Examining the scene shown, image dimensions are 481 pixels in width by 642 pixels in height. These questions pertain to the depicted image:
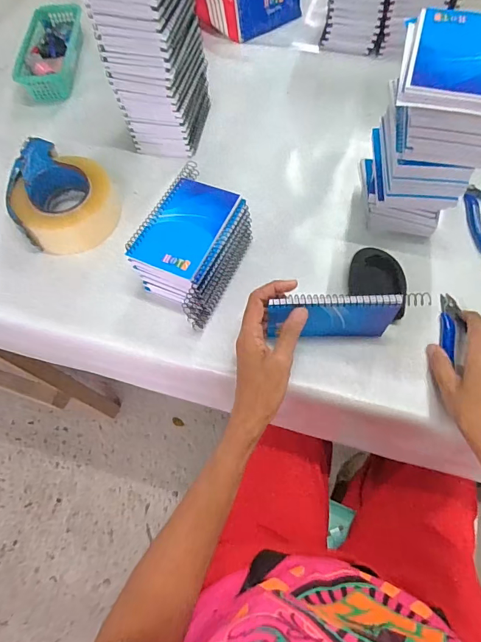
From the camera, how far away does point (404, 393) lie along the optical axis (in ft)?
1.41

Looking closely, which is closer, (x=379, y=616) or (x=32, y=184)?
(x=379, y=616)

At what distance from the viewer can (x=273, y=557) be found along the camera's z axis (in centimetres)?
45.0

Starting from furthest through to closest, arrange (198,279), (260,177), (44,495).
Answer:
1. (44,495)
2. (260,177)
3. (198,279)

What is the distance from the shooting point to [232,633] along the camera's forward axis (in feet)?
0.84

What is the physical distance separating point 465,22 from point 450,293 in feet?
0.90

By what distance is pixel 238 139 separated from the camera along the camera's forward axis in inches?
24.40

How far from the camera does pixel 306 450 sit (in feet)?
1.98

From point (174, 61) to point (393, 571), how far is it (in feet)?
2.26

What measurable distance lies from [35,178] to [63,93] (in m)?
0.24

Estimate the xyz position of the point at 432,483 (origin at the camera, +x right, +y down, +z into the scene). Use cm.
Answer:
(27.9, 23.6, 58.0)

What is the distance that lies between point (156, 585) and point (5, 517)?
961 mm

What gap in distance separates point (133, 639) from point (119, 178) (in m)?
0.53

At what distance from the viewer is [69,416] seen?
1176 mm

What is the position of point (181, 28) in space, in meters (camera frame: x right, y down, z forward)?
(-0.072, -0.353, 0.483)

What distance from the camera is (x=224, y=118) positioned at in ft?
2.07

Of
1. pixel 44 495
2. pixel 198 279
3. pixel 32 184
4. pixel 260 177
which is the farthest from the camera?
pixel 44 495

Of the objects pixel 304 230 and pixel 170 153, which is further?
pixel 170 153

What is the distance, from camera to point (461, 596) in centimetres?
47.9

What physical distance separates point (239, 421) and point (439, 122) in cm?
34.1

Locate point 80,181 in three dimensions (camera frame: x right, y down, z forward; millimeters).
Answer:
(-221, -193, 552)

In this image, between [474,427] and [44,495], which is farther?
[44,495]

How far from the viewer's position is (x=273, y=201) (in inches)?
22.12
